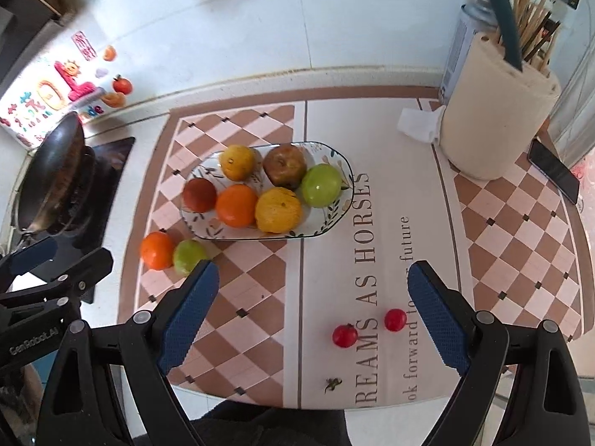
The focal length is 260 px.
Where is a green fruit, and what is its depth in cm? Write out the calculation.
Position in the image: (322, 182)
Endpoints: (321, 163), (321, 207)
Size in the image = 207 - 163 = 44 px
Real size ≈ 5.8 cm
Distance = focal length × real size / size in the image = 260 × 5.8 / 44 = 34.3 cm
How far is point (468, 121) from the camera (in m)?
0.314
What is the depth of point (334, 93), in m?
0.488
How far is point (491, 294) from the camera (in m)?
0.288
